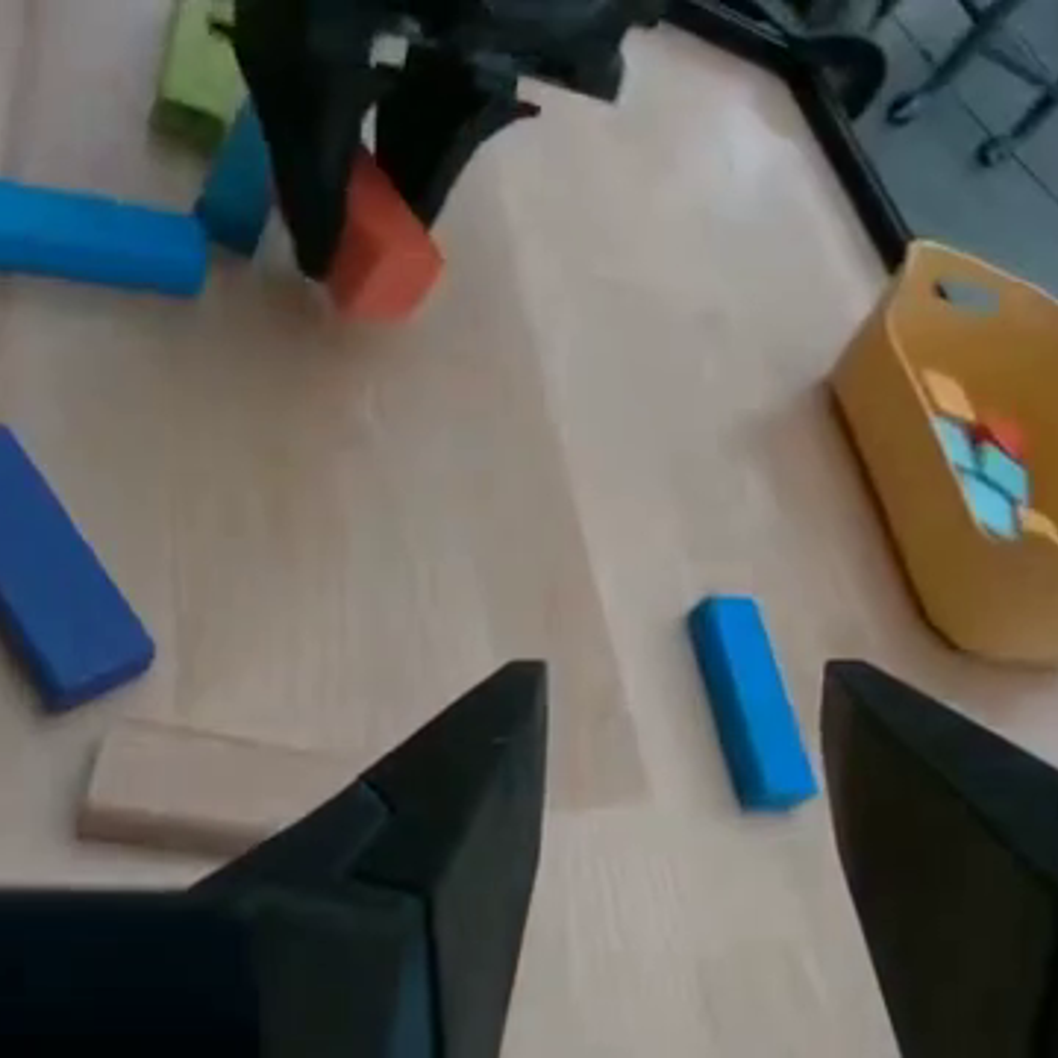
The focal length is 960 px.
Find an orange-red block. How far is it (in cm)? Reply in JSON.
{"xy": [389, 263], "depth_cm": 30.6}
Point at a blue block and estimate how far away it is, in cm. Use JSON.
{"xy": [69, 621], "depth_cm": 22.9}
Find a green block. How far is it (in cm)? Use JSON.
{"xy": [198, 83], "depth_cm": 36.1}
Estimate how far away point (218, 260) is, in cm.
33.7
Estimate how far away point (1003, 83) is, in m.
3.875
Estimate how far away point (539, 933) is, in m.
0.261
